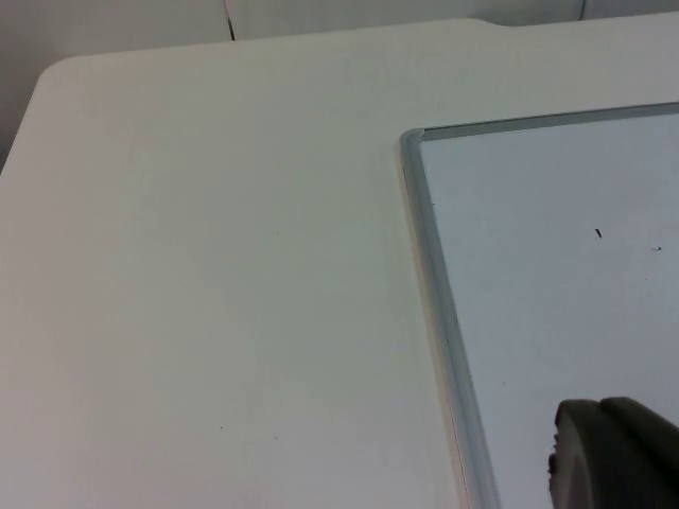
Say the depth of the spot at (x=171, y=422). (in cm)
41.8
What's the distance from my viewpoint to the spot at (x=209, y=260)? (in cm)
50.9
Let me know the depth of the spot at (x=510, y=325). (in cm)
45.0
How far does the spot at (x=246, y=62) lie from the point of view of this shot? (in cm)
69.6
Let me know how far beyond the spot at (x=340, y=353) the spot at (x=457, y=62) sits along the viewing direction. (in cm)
23.1
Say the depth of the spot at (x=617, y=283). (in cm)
46.7
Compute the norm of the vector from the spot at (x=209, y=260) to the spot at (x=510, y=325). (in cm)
23.2
